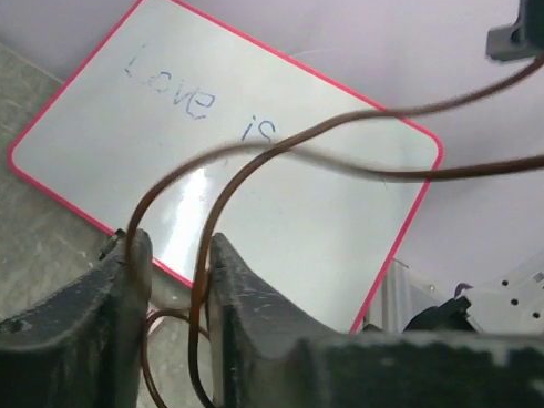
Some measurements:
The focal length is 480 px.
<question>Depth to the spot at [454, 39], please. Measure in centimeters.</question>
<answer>63.0cm</answer>
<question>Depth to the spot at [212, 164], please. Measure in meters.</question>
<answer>0.528m</answer>
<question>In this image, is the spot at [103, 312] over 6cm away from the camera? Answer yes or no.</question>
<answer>yes</answer>
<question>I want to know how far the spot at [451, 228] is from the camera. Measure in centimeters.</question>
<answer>76.4cm</answer>
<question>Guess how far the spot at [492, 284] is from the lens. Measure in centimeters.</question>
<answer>47.9cm</answer>
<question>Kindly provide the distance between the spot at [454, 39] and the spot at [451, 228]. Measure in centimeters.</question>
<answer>28.0cm</answer>
